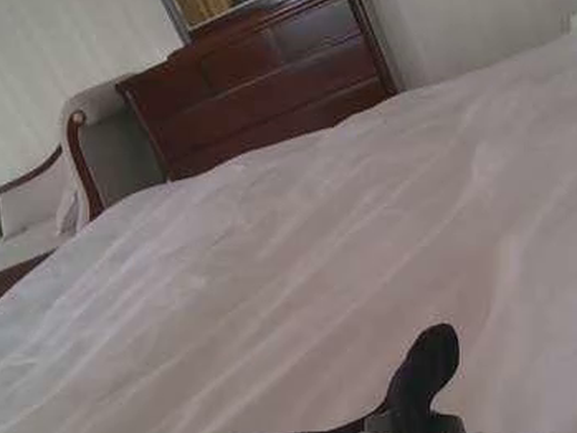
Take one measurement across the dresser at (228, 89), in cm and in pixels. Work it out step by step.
Actual span ~ 112.8 cm
Endpoints: (141, 121), (374, 36)
Apparent span = sqrt((374 - 141)**2 + (121 - 36)**2) = 248 px
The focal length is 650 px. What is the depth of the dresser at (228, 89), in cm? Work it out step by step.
Depth = focal length * actual span / apparent span = 650 * 112.8 / 248 = 295.6 cm
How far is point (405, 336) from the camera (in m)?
0.497
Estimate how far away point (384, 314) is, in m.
0.537
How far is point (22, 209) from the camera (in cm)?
354.9
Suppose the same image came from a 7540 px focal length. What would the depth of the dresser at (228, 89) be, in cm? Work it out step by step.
Depth = focal length * actual span / apparent span = 7540 * 112.8 / 248 = 3429.5 cm
